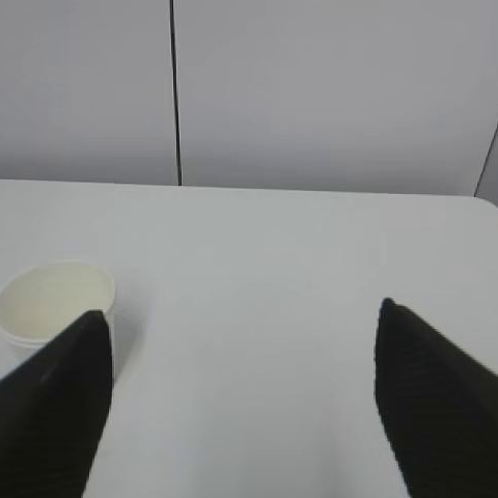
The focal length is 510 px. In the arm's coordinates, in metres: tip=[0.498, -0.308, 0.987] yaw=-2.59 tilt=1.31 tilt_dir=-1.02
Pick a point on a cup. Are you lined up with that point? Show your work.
Cup: pixel (51, 303)
Spot straight below the gripper: below the image
Offset right in the image ≈ -0.124 m
Offset up in the image ≈ 0.167 m
Image right, in the arm's axes = (cos(yaw), sin(yaw)) = (cos(-2.59), sin(-2.59)) = (-0.852, -0.524)
Image up, in the arm's axes = (-sin(yaw), cos(yaw)) = (0.524, -0.852)
Move = offset right × image right + offset up × image up = -0.124 × (-0.852, -0.524) + 0.167 × (0.524, -0.852) = (0.193, -0.077) m
Target = tip + move = (0.498, -0.308) + (0.193, -0.077) = (0.691, -0.385) m
Length of the move = √(0.193² + (-0.077)²) = 0.208 m
Lined up (within 0.02 m)? 0.208 ≥ 0.02, so no
